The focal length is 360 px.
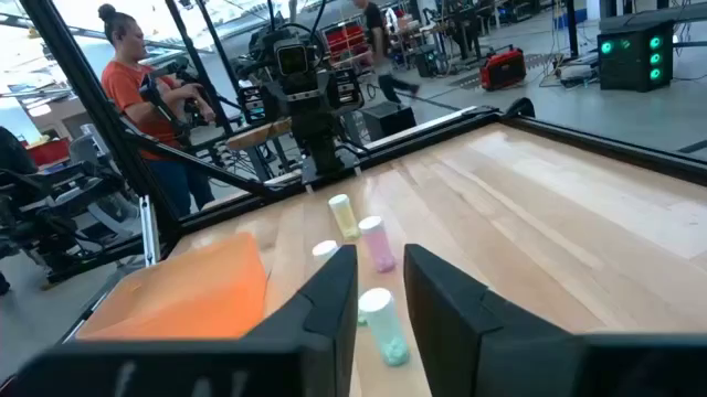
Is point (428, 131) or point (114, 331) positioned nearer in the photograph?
point (114, 331)

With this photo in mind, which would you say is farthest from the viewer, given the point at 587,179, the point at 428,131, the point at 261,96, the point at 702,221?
the point at 428,131

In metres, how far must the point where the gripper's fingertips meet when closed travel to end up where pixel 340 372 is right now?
0.05

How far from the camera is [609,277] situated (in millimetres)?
297

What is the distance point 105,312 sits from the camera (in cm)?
41.3

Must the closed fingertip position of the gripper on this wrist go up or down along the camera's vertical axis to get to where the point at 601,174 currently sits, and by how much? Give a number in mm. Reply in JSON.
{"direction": "up", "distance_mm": 46}

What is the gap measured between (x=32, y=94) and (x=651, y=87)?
19.924 feet

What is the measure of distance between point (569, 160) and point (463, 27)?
472.4 cm

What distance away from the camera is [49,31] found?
58.0cm

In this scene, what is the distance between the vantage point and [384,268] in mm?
411

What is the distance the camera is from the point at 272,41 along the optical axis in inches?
22.66

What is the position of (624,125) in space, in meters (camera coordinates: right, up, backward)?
(1.880, 0.492, -2.441)

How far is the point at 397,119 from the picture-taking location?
8.416ft

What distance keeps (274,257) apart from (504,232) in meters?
0.32

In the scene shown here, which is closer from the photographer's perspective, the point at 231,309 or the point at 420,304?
the point at 420,304

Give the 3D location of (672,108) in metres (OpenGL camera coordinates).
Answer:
(2.194, 0.602, -2.426)

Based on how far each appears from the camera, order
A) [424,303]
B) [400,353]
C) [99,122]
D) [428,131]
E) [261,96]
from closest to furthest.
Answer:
[424,303], [400,353], [261,96], [99,122], [428,131]

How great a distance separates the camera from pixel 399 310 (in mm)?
345

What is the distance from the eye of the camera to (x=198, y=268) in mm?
469

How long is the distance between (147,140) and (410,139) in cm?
54.4

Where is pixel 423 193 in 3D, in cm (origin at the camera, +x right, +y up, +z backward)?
(11.3, 0.5, -56.9)

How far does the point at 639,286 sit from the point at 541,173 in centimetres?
24.3

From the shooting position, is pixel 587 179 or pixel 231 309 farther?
pixel 587 179

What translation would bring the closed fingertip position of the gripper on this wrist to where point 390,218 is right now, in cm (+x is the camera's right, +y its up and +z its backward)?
(4.6, -1.5, -41.8)

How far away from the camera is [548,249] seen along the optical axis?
0.35m

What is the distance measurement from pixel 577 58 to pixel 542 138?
4174 mm

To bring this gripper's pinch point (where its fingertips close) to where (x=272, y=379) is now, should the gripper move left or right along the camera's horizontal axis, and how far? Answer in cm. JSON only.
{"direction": "left", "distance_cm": 1.8}
